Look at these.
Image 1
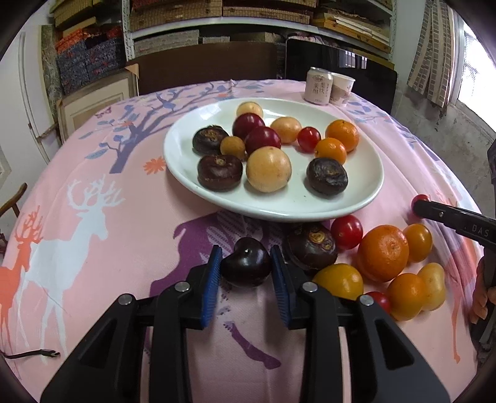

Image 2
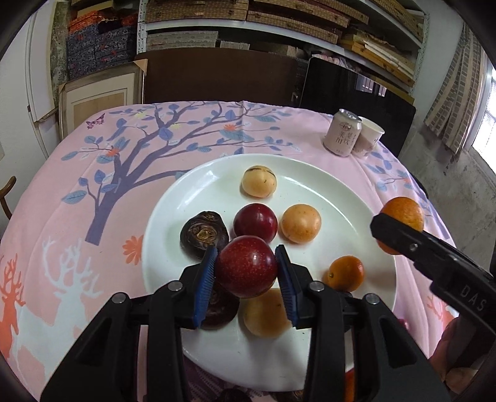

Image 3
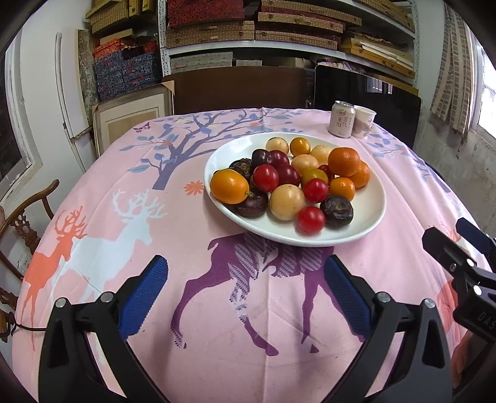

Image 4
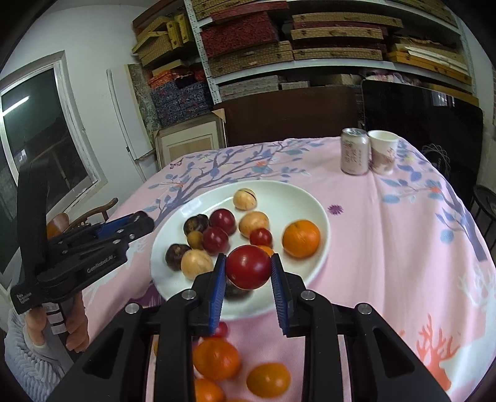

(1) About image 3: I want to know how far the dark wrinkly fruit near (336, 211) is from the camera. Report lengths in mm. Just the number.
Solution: 197
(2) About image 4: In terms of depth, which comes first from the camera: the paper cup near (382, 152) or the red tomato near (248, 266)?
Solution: red tomato
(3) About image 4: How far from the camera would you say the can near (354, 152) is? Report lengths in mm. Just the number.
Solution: 327
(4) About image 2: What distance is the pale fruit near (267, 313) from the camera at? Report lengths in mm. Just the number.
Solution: 111
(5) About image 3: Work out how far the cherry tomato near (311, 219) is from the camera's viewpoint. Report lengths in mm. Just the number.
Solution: 184
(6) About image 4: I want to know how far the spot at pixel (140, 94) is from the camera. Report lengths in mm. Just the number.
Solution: 1156
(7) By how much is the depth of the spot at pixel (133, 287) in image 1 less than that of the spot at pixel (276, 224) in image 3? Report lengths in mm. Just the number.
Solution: 92
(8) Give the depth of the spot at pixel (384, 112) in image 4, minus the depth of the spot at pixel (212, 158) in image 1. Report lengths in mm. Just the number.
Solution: 544
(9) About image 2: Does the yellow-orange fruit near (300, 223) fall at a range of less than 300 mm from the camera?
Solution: yes
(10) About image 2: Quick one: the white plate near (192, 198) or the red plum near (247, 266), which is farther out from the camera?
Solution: white plate
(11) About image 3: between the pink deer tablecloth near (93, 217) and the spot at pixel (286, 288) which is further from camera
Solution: pink deer tablecloth near (93, 217)
